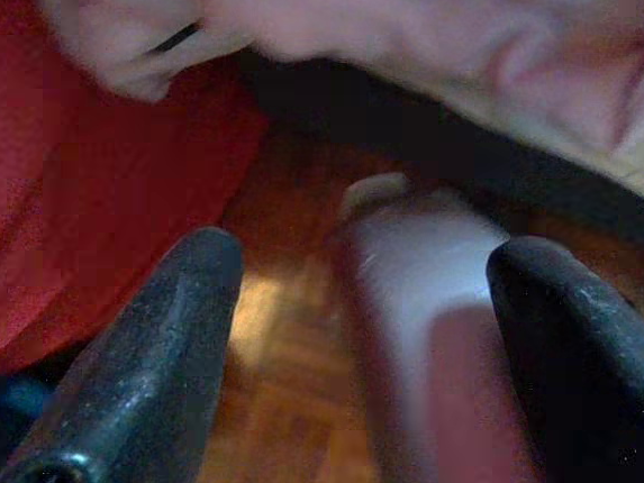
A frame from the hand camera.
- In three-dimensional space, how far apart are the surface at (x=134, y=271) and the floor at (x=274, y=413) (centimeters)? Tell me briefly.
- Roughly 25.2 cm.
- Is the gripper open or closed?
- The gripper is open.
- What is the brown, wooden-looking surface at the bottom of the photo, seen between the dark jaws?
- A wooden floor
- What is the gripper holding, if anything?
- Nothing clearly held
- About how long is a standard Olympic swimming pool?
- An Olympic swimming pool is 50 metres long.
